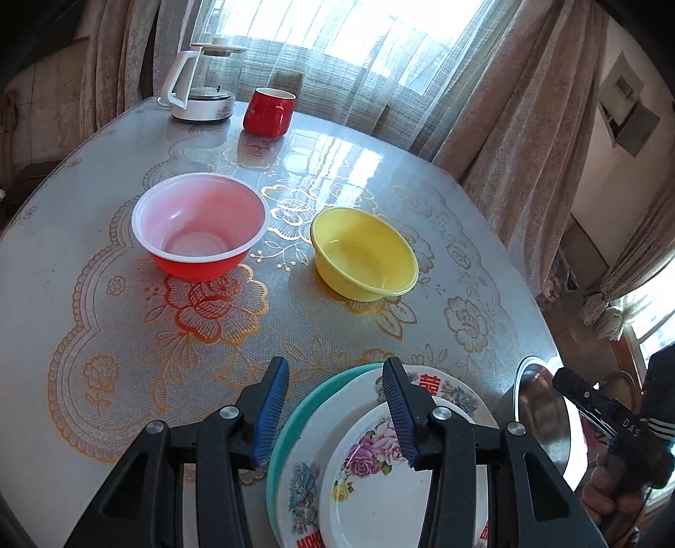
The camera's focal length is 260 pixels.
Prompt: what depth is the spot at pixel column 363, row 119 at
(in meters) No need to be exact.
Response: 0.84 meters

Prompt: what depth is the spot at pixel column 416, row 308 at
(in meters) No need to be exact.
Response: 0.29 meters

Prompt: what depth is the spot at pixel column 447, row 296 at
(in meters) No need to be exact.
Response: 0.33 meters

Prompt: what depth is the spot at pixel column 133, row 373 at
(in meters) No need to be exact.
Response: 0.14 meters

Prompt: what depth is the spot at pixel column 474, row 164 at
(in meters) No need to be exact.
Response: 0.84 meters

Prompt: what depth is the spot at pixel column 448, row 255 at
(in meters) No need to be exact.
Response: 0.40 meters

